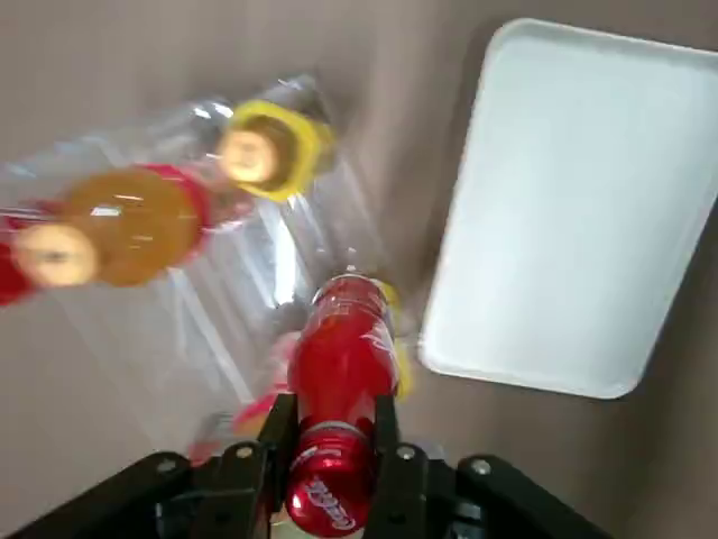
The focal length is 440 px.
How far would I have to move to get from the point at x=338, y=387 to pixel x=275, y=501 in a straight line, in cm?
4.4 cm.
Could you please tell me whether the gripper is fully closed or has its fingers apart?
Fingers apart, around a bottle
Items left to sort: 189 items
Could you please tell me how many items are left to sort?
189 items
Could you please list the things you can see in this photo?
There are several bottles, a clear plastic container or bag, a white rectangular tray and a black gripper.
Say the depth of pixel x=491, y=448. Give it in cm.
57.2 cm.
At what distance from the camera does the point at x=338, y=387 appear, in cm?
15.2 cm.
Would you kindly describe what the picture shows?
A black gripper is around a shiny red bottle near other colourful bottles in clear plastic, with a pale tray lying on a greyish-brown surface.
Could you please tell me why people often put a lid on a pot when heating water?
A lid keeps heat and steam in, so the water boils sooner.
